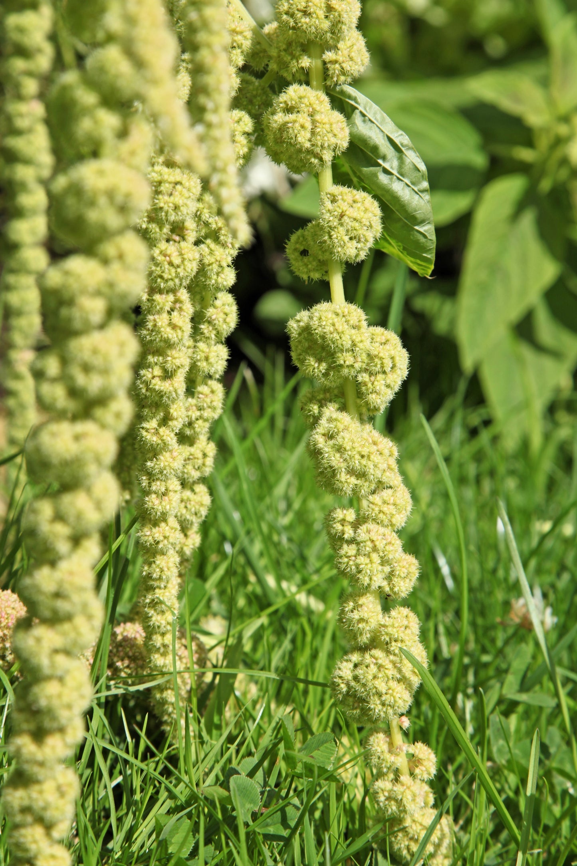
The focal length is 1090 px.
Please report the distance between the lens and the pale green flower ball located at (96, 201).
Maybe 27.4cm.
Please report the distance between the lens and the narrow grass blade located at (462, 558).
Maybe 42.8cm.
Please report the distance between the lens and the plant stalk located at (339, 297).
Maybe 35.4cm.
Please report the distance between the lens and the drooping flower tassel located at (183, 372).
Maybe 36.1cm.
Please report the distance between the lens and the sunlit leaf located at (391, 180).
Maybe 36.3cm.
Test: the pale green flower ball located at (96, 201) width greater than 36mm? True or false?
False
